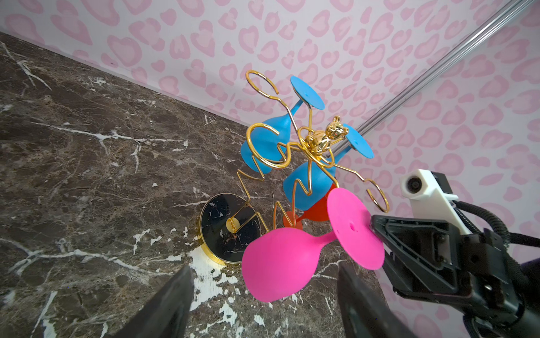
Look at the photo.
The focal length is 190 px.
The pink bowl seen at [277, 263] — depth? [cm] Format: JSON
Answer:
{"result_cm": 23.4}
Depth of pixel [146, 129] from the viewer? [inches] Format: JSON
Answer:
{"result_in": 18.5}
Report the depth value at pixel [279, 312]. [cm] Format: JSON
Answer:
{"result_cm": 41.5}
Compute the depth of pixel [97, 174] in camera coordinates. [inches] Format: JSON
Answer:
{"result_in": 14.1}
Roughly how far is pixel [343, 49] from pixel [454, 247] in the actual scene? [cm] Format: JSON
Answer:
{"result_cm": 59.4}
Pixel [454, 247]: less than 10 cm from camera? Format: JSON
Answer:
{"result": false}
